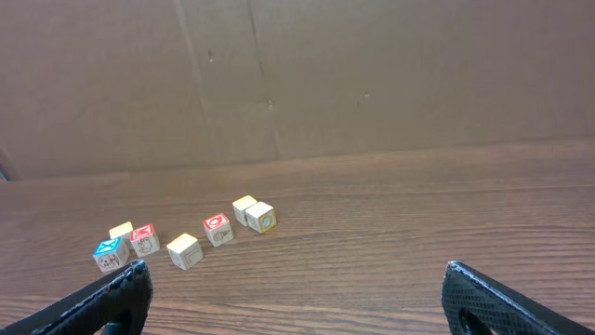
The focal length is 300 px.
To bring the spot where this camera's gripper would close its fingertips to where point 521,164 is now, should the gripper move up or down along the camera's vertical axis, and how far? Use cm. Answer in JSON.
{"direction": "up", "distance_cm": 3.8}

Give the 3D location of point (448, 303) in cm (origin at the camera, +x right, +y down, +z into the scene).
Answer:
(4.7, 4.2, 9.1)

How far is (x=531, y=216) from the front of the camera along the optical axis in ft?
1.20

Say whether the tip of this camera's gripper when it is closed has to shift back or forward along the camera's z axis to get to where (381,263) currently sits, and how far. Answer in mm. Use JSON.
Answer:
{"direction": "forward", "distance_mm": 244}

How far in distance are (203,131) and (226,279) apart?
0.39 metres

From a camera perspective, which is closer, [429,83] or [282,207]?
[282,207]

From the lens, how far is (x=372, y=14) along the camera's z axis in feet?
1.66

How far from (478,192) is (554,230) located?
10.0 cm

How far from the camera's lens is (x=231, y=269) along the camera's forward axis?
14.64 inches

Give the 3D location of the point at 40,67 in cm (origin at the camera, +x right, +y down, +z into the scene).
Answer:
(-58.2, -22.6, 68.3)

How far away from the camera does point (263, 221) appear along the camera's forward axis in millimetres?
422

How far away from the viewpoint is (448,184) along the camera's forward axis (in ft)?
1.50

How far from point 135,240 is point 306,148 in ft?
1.18

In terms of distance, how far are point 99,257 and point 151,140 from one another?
366 millimetres

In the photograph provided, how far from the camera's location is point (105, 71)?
652 millimetres

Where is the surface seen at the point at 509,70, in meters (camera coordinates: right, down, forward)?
(0.360, -0.161, 0.502)

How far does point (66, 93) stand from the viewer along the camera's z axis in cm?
69.9

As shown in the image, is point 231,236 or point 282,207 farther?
point 282,207

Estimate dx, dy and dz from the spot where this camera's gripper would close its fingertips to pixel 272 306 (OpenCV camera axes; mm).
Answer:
(-22, 110, 217)

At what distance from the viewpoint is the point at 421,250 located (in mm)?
345

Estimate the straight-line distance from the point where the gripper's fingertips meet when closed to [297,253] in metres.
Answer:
0.29

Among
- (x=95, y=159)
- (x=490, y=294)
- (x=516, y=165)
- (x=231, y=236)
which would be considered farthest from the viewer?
(x=95, y=159)

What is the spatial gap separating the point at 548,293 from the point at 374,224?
18.5cm

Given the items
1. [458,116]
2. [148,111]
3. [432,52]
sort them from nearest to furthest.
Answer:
[432,52] < [458,116] < [148,111]

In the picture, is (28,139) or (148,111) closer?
(148,111)

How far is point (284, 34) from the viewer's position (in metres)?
0.55

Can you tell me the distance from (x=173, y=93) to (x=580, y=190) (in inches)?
27.79
